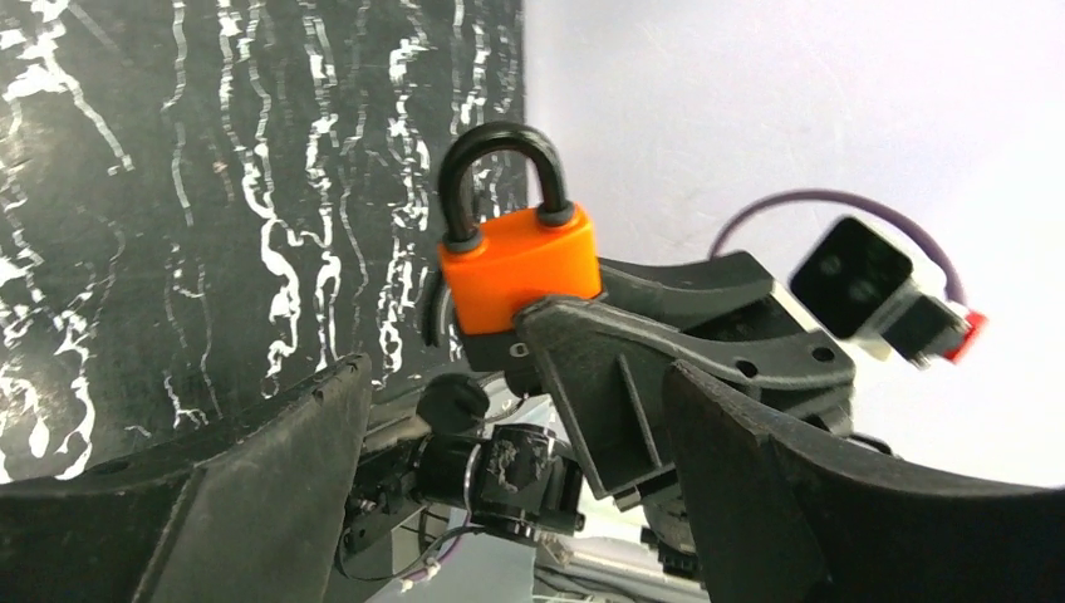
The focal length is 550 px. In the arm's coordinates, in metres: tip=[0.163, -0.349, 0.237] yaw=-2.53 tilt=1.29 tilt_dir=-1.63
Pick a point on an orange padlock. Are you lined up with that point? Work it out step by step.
Orange padlock: at (519, 258)
Going straight down, the gripper lands at: (73, 340)
Error right in the picture ~ -0.005 m, ignoring height (the point only appears right of the landing spot because of the viewpoint)
Error up in the picture ~ 0.030 m
Picture right, in the arm's axes = (cos(yaw), sin(yaw)) = (cos(-2.53), sin(-2.53)) = (-0.819, -0.574)
Picture up, in the arm's axes = (-sin(yaw), cos(yaw)) = (0.574, -0.819)
Move = error right * picture right + error up * picture up = -0.005 * (-0.819, -0.574) + 0.030 * (0.574, -0.819) = (0.021, -0.022) m
New position = tip + move = (0.163, -0.349) + (0.021, -0.022) = (0.184, -0.371) m
Distance to move = sqrt(0.021**2 + (-0.022)**2) = 0.030 m
Lined up (within 0.02 m)? 0.030 >= 0.02, so no
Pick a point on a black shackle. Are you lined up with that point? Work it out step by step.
Black shackle: at (494, 137)
Going straight down, the gripper lands at: (73, 340)
Error right in the picture ~ -0.020 m, ignoring height (the point only appears right of the landing spot because of the viewpoint)
Error up in the picture ~ 0.057 m
Picture right, in the arm's axes = (cos(yaw), sin(yaw)) = (cos(-2.53), sin(-2.53)) = (-0.819, -0.574)
Picture up, in the arm's axes = (-sin(yaw), cos(yaw)) = (0.574, -0.819)
Move = error right * picture right + error up * picture up = -0.020 * (-0.819, -0.574) + 0.057 * (0.574, -0.819) = (0.049, -0.035) m
New position = tip + move = (0.163, -0.349) + (0.049, -0.035) = (0.212, -0.384) m
Distance to move = sqrt(0.049**2 + (-0.035)**2) = 0.060 m
Lined up (within 0.02 m)? 0.060 >= 0.02, so no
